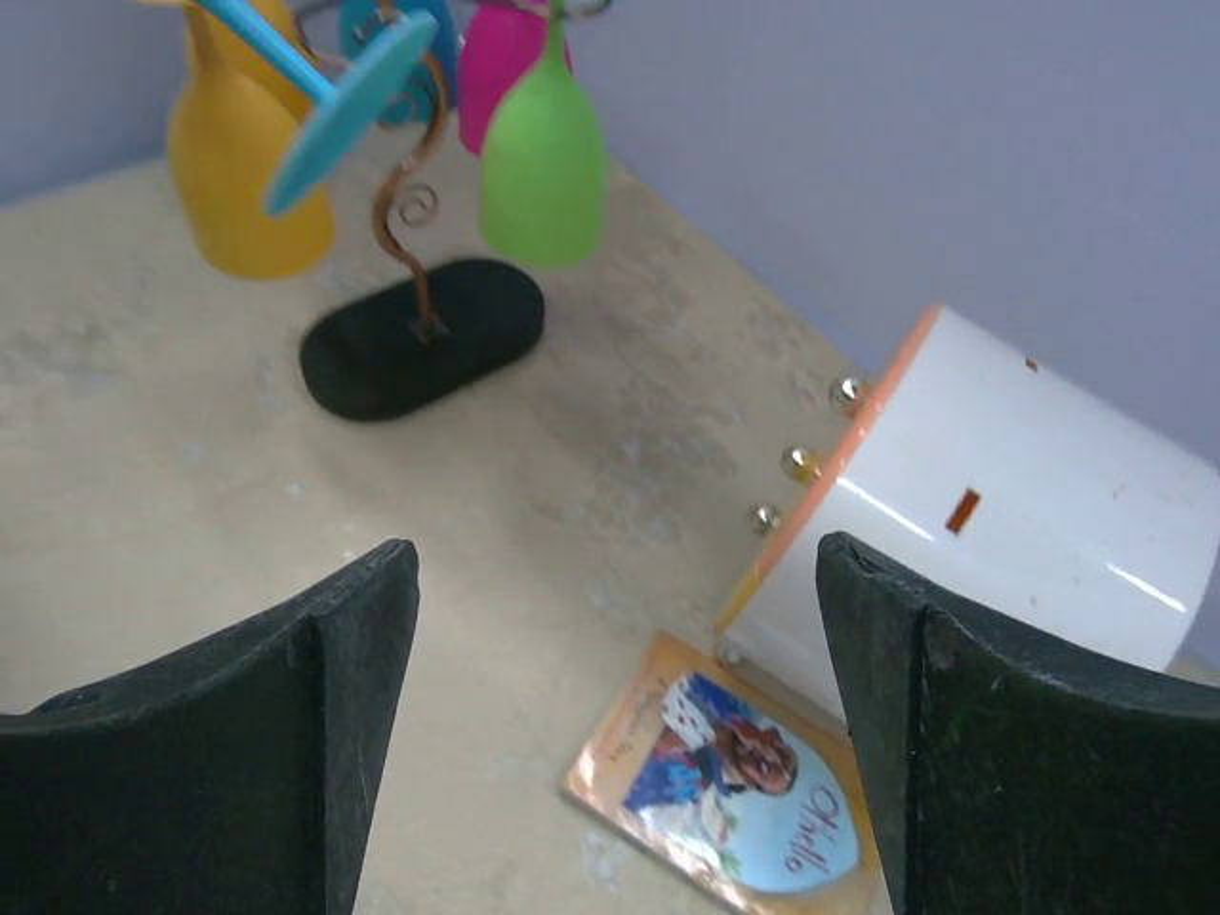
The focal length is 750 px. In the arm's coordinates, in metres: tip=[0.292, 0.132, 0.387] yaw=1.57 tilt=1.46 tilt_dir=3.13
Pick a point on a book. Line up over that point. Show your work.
Book: pixel (744, 795)
Going straight down, the gripper lands at: (535, 817)
Offset right in the picture: about 0.134 m
Offset up in the picture: about 0.015 m
Picture right, in the arm's axes = (cos(yaw), sin(yaw)) = (cos(1.57), sin(1.57)) = (0.001, 1.000)
Picture up, in the arm's axes = (-sin(yaw), cos(yaw)) = (-1.000, 0.001)
Move = offset right * picture right + offset up * picture up = 0.134 * (0.001, 1.000) + 0.015 * (-1.000, 0.001) = (-0.015, 0.134) m
New position = tip + move = (0.292, 0.132) + (-0.015, 0.134) = (0.277, 0.266) m
Distance to move = sqrt((-0.015)^2 + 0.134^2) = 0.135 m
Lined up before the move (within 0.02 m)? 0.135 >= 0.02, so no
